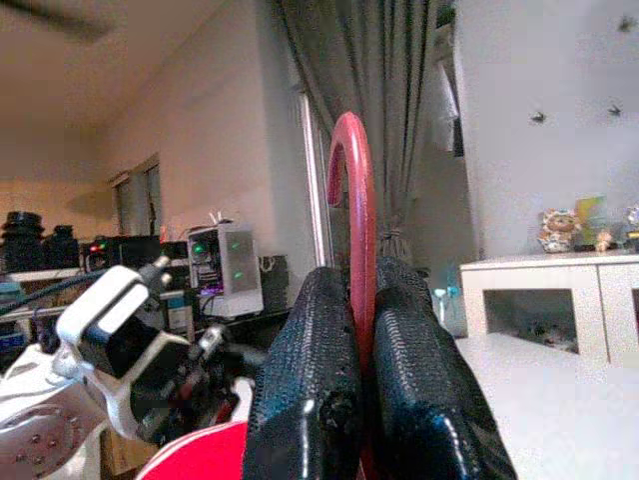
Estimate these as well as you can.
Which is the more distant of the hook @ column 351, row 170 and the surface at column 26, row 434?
surface at column 26, row 434

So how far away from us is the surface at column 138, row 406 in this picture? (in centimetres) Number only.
24.6

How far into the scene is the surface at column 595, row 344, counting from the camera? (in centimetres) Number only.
91.0

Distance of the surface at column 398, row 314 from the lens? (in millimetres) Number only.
67

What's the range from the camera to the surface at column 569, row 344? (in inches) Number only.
38.4

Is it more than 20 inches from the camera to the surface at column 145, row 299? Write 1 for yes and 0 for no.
0

